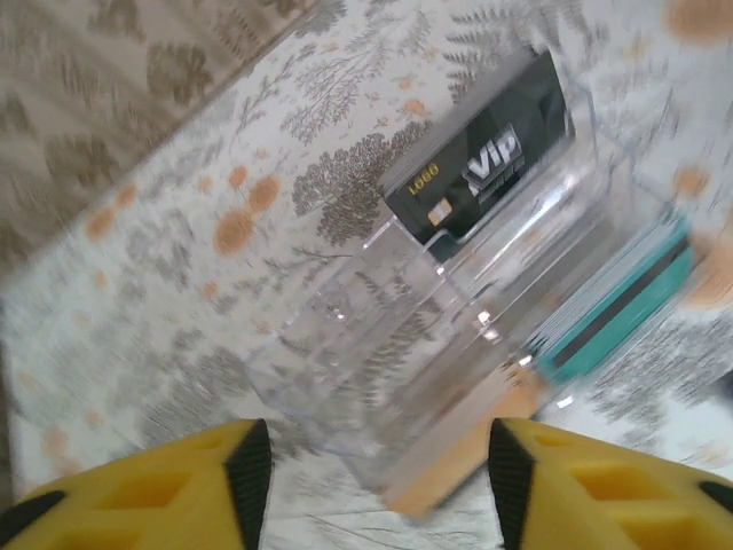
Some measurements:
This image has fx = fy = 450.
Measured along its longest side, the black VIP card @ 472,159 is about 0.089 m.
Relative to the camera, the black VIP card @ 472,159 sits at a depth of 0.191 m.
